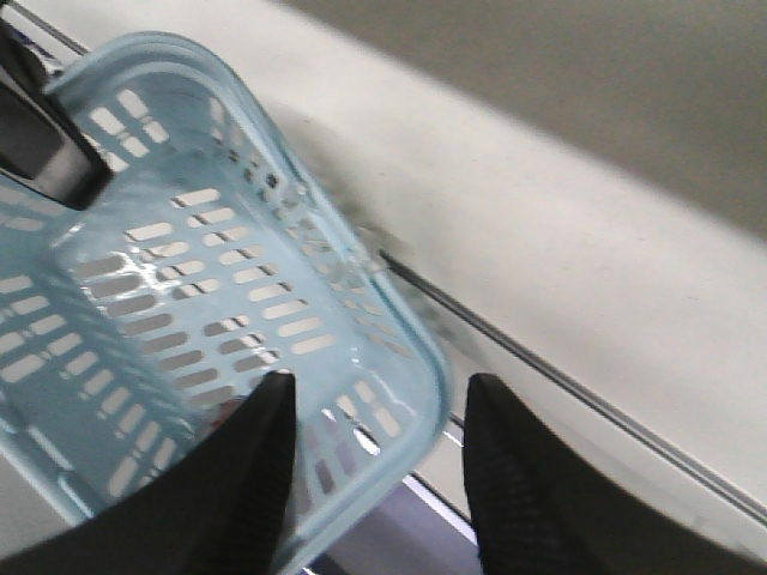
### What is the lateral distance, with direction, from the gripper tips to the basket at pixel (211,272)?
The side offset from the fingertips to the basket at pixel (211,272) works out to 12.2cm to the left.

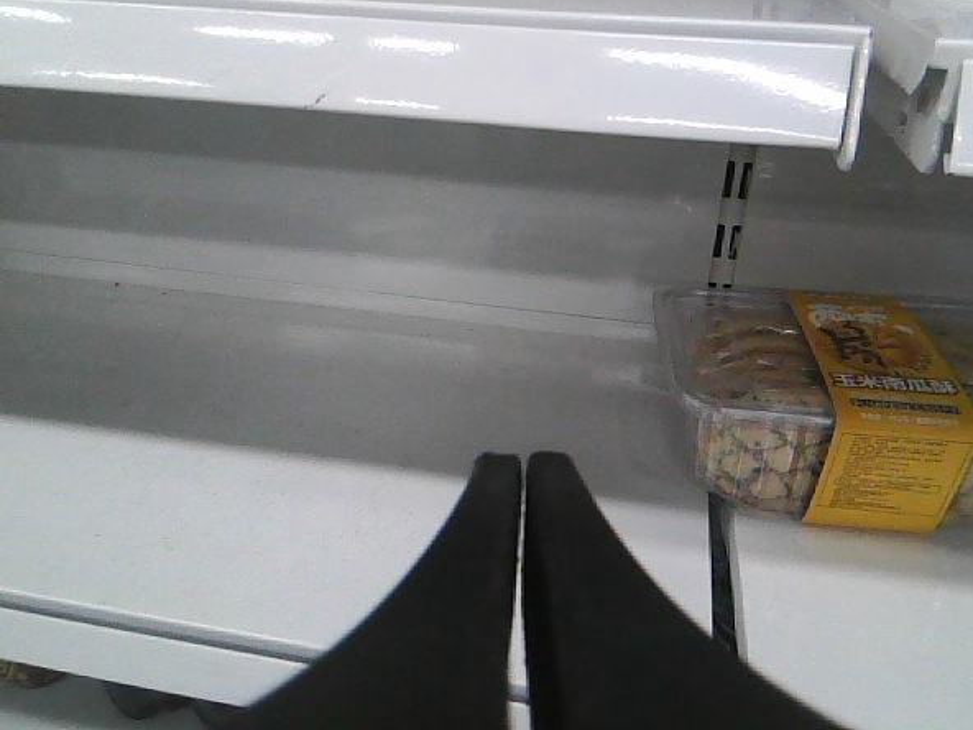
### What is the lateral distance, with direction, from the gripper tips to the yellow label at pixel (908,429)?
The side offset from the fingertips to the yellow label at pixel (908,429) works out to 19.9cm to the right.

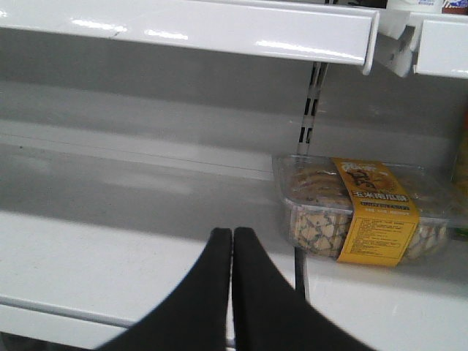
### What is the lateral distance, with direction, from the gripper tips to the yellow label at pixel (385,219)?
The side offset from the fingertips to the yellow label at pixel (385,219) works out to 17.3cm to the right.

